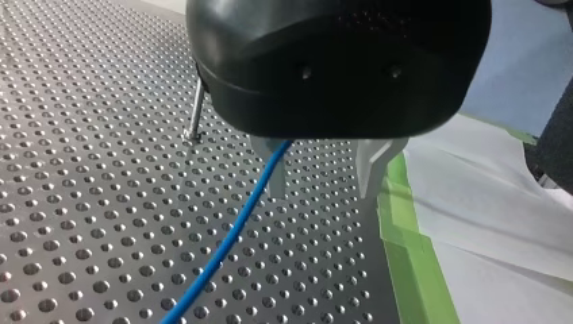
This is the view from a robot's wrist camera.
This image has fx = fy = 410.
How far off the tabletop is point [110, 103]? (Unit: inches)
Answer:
0.0 in
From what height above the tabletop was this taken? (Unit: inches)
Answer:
8.3 in
